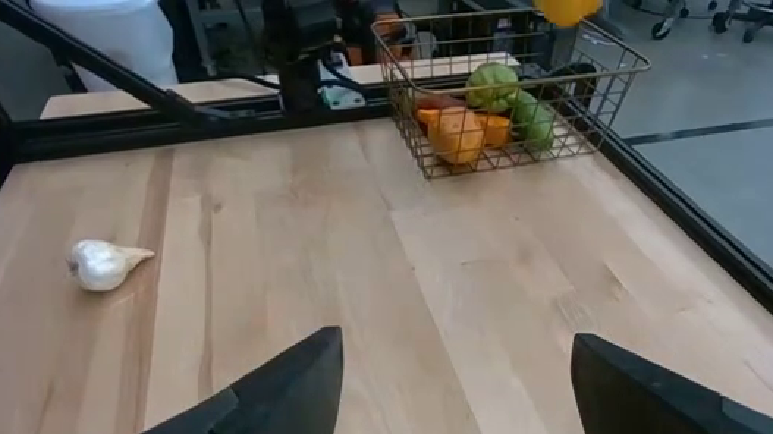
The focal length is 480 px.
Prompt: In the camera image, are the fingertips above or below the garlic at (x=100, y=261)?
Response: The fingertips appear below the garlic at (x=100, y=261) in the camera image.

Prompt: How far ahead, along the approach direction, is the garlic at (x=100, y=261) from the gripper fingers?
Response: In the gripper's forward direction, the gap from the tips to the garlic at (x=100, y=261) measures 28.8 cm.

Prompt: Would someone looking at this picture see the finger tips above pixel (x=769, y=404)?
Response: Yes.

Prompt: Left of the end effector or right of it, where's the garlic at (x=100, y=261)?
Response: For alignment with the garlic at (x=100, y=261), the direction of travel is left.

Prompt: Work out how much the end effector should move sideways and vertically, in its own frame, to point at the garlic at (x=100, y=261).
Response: To center the garlic at (x=100, y=261) on the tool axis, the gripper moves 28.8 cm left and 8.5 cm down.

